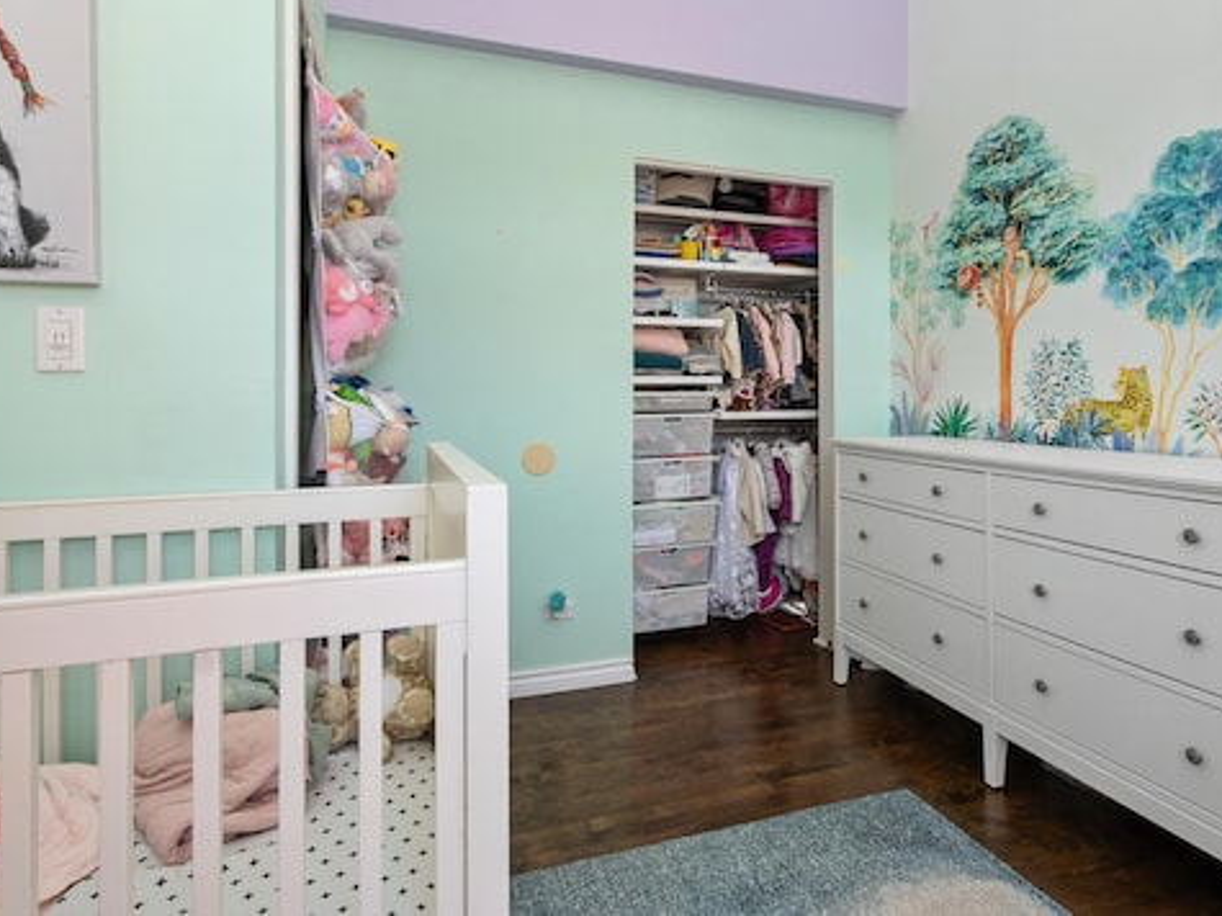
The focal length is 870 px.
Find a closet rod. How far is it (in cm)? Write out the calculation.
Position in the image: (752, 292)
Edges: (701, 289), (814, 297)
Size in pixels = sqrt((814 - 701)**2 + (297 - 289)**2) = 113 px
True size ~ 53.8 cm
Distance = focal length * true size / size in pixels = 870 * 53.8 / 113 = 414.2 cm
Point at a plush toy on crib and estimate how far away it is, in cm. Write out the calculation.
Position in the image: (394, 696)
Edges: (330, 744), (425, 659)
Size in pixels = sqrt((425 - 330)**2 + (744 - 659)**2) = 127 px
True size ~ 28.5 cm
Distance = focal length * true size / size in pixels = 870 * 28.5 / 127 = 195.2 cm
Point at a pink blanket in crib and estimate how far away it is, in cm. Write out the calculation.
Position in the image: (178, 778)
Edges: (137, 806), (276, 747)
Size in pixels = sqrt((276 - 137)**2 + (806 - 747)**2) = 151 px
True size ~ 27.9 cm
Distance = focal length * true size / size in pixels = 870 * 27.9 / 151 = 160.7 cm
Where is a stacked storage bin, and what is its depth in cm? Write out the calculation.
Position in the image: (672, 508)
Edges: (670, 629), (675, 392)
Size in pixels = sqrt((675 - 670)**2 + (629 - 392)**2) = 237 px
True size ~ 99.6 cm
Distance = focal length * true size / size in pixels = 870 * 99.6 / 237 = 365.6 cm
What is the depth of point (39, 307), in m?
1.761
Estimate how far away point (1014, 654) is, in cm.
247.5
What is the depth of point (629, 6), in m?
3.198
